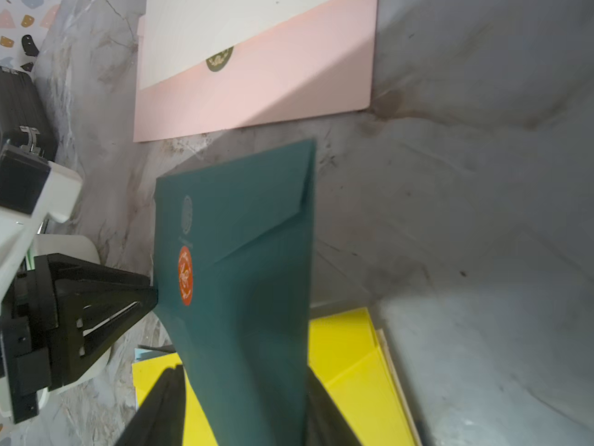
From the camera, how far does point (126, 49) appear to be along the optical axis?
0.904 ft

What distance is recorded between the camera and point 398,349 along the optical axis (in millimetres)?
151

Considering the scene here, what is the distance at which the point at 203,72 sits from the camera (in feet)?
0.695

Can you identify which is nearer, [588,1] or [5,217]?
[588,1]

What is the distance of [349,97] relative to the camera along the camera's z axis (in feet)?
0.515

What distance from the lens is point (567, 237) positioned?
122 mm

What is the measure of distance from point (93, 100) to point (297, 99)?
0.288 meters

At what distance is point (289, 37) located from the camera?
0.173 metres

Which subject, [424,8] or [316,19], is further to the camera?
[316,19]

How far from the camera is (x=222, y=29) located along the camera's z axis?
0.200 m

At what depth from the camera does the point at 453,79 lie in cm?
13.6

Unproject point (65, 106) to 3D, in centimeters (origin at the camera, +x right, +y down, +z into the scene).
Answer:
(-31.9, -15.0, 36.6)

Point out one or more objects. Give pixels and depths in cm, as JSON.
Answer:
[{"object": "orange-red seal", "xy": [185, 275], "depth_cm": 16.2}]

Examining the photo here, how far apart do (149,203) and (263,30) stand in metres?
0.163

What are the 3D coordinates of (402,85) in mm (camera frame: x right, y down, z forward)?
(45, -57, 146)

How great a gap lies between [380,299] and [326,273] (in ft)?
0.091

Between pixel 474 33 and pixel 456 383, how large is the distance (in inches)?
5.04
